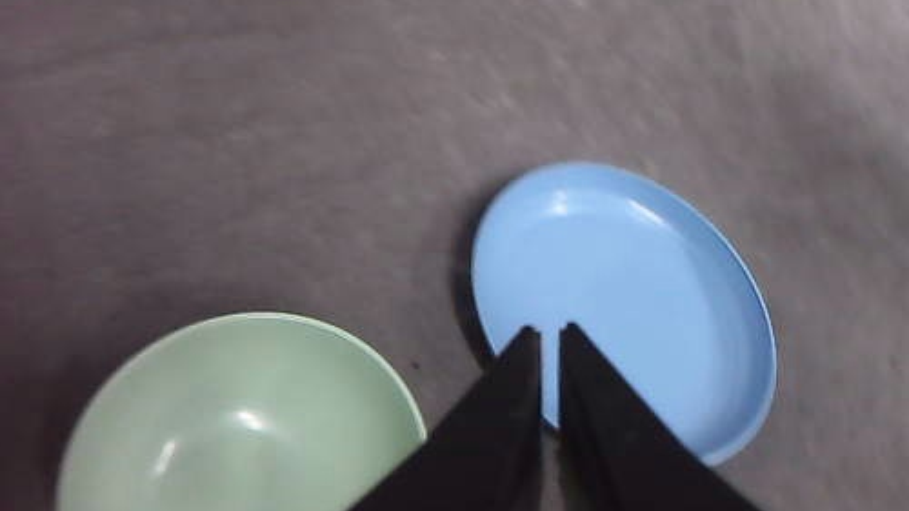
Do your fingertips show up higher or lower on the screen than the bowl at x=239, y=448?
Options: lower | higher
higher
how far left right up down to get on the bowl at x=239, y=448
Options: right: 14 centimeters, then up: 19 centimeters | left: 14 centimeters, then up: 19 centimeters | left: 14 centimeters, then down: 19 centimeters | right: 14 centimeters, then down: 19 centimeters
left: 14 centimeters, then down: 19 centimeters
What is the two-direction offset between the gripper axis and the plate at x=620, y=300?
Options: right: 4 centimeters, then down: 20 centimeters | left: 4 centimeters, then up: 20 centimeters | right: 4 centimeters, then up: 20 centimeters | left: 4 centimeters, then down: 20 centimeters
right: 4 centimeters, then down: 20 centimeters
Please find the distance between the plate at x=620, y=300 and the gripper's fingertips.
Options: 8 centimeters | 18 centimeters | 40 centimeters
40 centimeters
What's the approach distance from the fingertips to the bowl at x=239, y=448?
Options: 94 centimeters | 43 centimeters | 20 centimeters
20 centimeters
